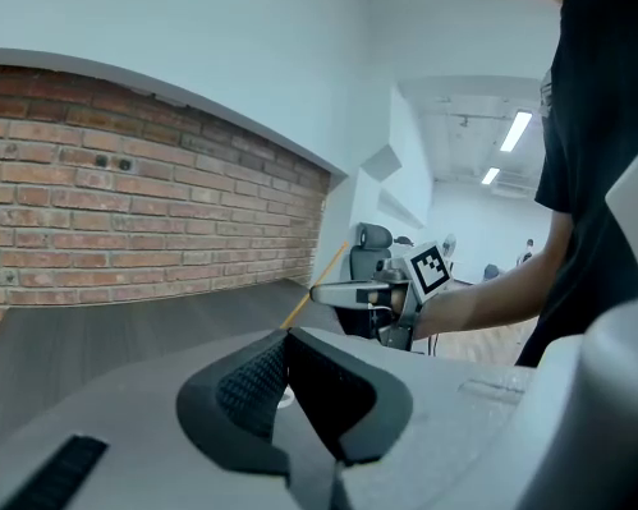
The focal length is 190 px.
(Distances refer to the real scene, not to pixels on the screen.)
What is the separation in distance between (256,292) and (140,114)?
2.675 ft

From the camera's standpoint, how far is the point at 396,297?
0.259 metres

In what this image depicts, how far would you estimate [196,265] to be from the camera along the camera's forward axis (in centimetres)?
64.6

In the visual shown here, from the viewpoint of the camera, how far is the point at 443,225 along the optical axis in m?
4.833

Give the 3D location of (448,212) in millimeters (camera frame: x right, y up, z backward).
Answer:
(3497, 1033, -4727)

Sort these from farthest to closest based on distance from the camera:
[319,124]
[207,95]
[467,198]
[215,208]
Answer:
[467,198] > [319,124] > [215,208] > [207,95]

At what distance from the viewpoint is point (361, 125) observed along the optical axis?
103.6cm

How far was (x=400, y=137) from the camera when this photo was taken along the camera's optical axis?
46.01 inches

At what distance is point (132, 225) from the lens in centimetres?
42.2

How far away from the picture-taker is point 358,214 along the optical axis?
1.235 metres

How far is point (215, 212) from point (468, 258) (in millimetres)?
5834

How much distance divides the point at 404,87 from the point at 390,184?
3.128 ft

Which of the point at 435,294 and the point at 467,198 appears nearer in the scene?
the point at 435,294

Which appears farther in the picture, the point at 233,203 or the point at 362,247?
the point at 362,247

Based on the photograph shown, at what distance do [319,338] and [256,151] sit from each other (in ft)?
2.705

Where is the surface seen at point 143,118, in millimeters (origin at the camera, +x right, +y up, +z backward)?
(-513, 399, -340)

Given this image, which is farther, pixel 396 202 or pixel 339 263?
pixel 396 202

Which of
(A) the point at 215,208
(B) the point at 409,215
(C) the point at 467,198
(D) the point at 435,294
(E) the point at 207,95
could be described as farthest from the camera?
(C) the point at 467,198

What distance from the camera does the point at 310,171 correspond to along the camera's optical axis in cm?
103.8

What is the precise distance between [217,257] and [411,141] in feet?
9.545

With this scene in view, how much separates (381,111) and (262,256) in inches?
43.18

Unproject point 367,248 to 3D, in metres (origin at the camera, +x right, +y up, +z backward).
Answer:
(0.302, 0.037, -1.198)

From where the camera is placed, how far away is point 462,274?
467.4 centimetres
